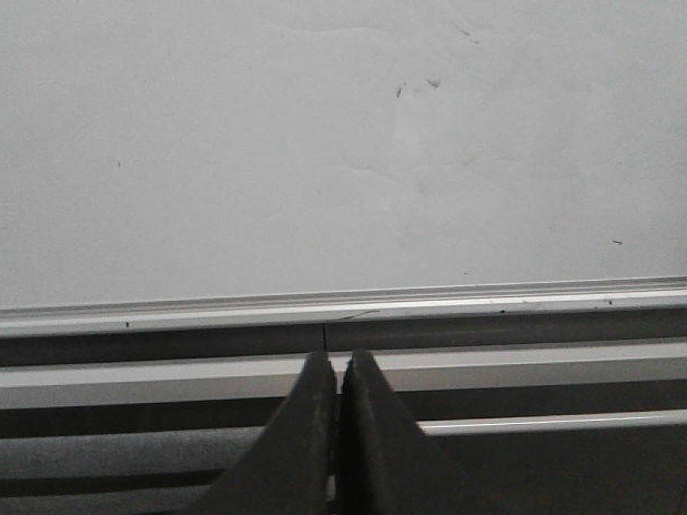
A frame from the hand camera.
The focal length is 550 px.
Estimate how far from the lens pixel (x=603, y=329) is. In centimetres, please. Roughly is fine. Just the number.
34
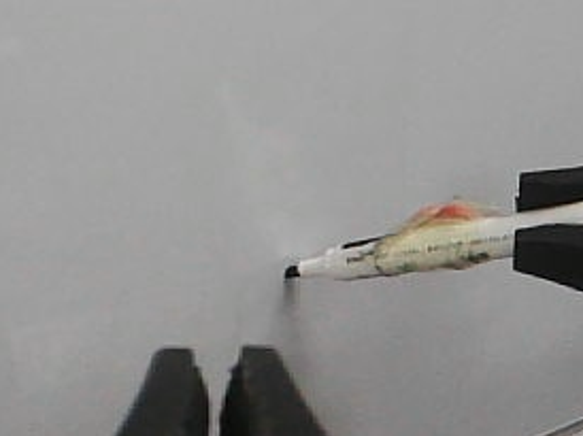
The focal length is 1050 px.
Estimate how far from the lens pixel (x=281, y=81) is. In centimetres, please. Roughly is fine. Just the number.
39
